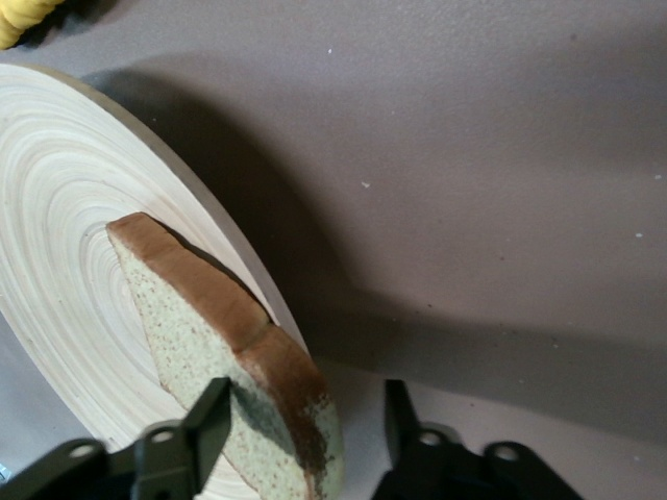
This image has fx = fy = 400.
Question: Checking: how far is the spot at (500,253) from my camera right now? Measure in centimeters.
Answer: 13.3

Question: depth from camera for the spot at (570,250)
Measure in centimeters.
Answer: 12.2

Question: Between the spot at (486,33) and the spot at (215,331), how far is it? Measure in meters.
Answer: 0.124

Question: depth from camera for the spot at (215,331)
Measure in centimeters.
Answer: 13.9

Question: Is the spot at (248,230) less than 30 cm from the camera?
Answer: Yep

